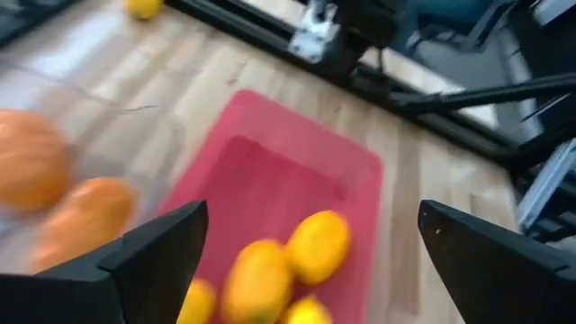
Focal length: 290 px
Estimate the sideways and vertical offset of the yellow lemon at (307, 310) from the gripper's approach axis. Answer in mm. right 5 mm, down 148 mm
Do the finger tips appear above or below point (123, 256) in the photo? above
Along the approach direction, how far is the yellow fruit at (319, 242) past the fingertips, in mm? 136 mm
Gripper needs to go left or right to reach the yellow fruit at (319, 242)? right
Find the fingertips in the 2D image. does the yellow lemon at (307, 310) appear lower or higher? lower
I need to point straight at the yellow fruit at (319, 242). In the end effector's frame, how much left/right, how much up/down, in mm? right 17 mm, down 107 mm
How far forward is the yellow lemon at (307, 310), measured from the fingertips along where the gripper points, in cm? 9.6 cm
